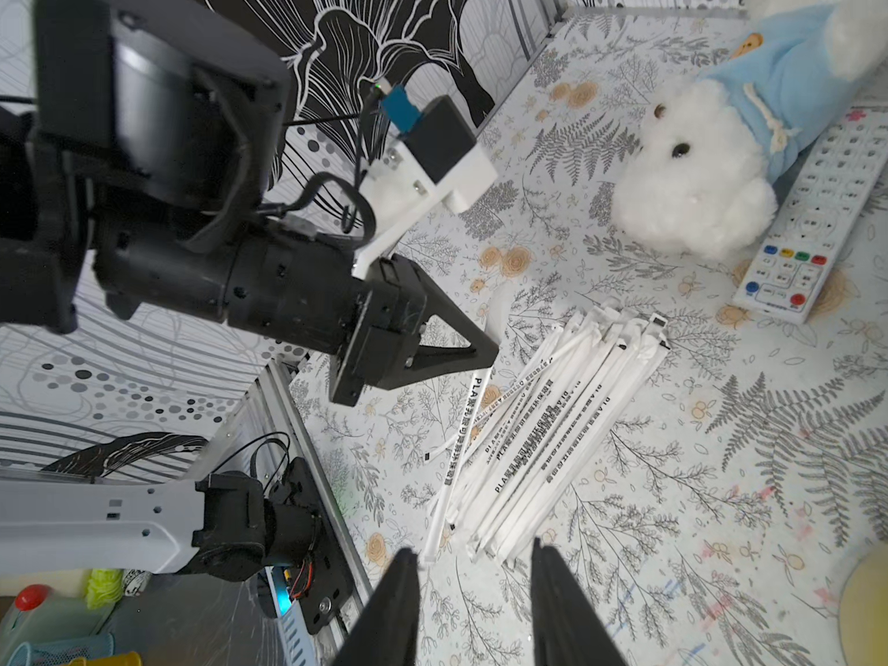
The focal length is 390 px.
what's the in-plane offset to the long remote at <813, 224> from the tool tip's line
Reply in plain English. The horizontal and vertical correction to target the long remote at <813, 224> is 10.2 inches to the right and 1.3 inches up.
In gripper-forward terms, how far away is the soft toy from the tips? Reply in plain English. The gripper's remaining advance to be level with the soft toy is 10.4 inches.
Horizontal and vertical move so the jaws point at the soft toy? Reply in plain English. The sideways and vertical offset from the gripper's axis to the soft toy is 7.3 inches to the right and 3.8 inches up.
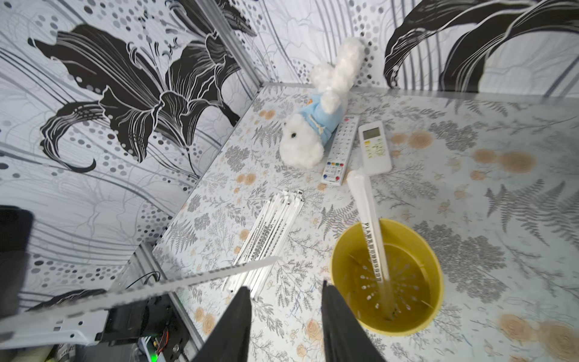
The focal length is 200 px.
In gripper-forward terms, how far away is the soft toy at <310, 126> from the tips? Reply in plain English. The gripper's remaining advance to be level with the soft toy is 16.2 inches.
